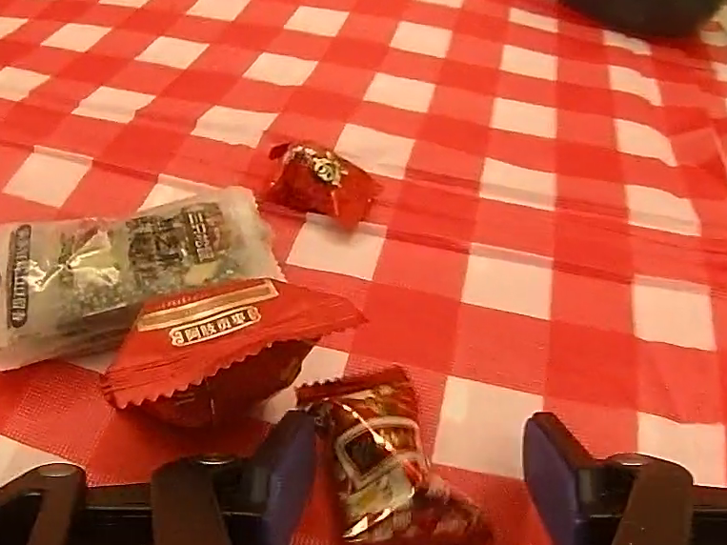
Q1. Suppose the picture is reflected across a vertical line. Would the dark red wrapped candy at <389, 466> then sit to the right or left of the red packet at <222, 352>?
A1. left

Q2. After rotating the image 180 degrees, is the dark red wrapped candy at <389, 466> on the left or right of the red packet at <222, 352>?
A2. left

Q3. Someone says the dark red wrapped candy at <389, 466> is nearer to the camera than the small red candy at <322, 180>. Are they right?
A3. yes

